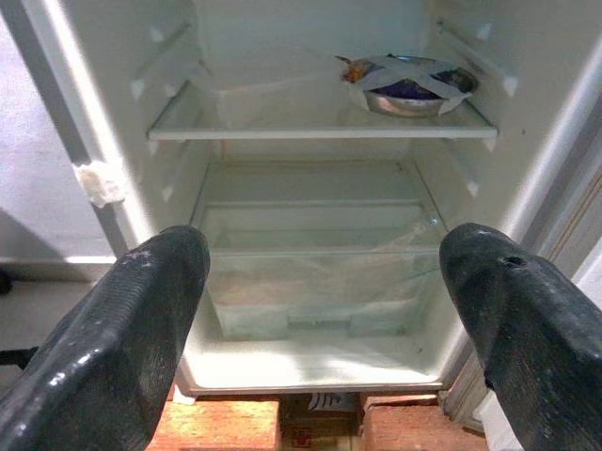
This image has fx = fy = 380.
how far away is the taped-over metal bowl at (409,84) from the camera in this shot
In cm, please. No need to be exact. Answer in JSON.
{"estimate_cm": 43}
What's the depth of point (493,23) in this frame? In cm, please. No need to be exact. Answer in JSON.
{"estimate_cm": 41}
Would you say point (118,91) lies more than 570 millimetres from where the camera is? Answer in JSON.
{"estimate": false}
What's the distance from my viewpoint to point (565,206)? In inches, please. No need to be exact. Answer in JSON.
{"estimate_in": 13}
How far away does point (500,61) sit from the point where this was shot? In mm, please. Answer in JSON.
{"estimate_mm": 397}
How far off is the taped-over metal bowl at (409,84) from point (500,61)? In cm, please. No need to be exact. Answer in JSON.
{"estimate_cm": 9}
